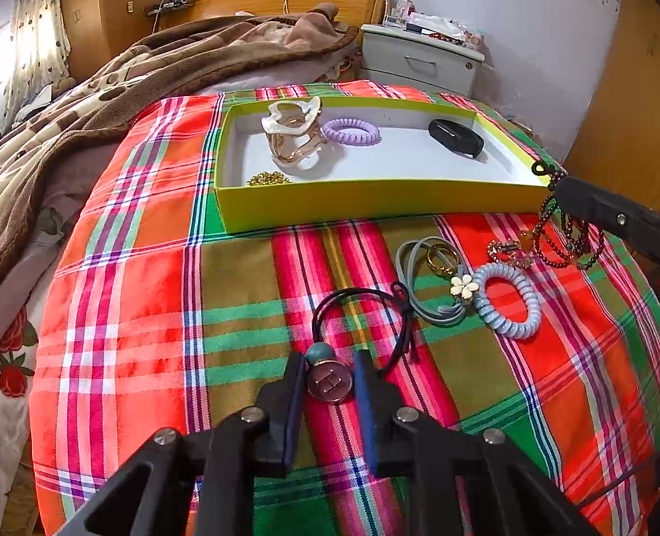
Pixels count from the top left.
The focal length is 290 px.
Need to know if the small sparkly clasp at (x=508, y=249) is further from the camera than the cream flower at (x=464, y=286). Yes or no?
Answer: Yes
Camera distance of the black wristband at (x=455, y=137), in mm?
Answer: Approx. 247 mm
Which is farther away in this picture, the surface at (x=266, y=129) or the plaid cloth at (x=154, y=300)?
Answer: The surface at (x=266, y=129)
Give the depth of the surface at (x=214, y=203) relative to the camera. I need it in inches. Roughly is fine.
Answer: Approx. 7 in
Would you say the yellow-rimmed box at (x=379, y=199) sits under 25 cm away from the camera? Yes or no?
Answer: Yes
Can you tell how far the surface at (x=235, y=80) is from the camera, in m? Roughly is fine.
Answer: Approx. 0.47 m
